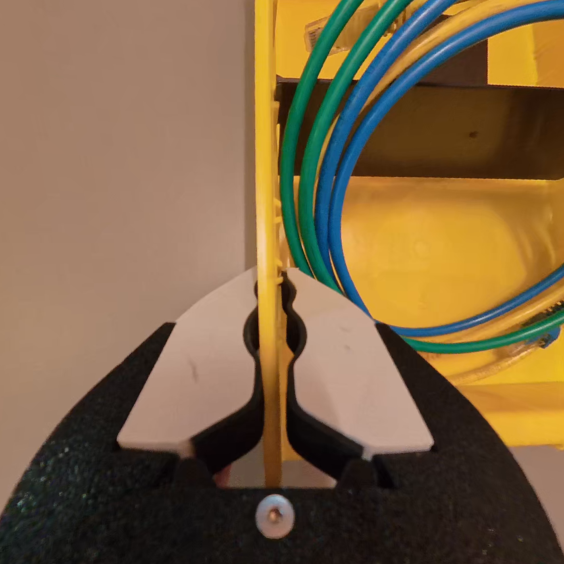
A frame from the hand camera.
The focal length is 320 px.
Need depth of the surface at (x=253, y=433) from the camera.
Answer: ~7.0cm.
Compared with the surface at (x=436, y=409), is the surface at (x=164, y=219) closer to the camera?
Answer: No.
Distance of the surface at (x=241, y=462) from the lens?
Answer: ~18.0cm.
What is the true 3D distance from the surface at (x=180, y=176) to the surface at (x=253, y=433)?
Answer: ~17.3cm.
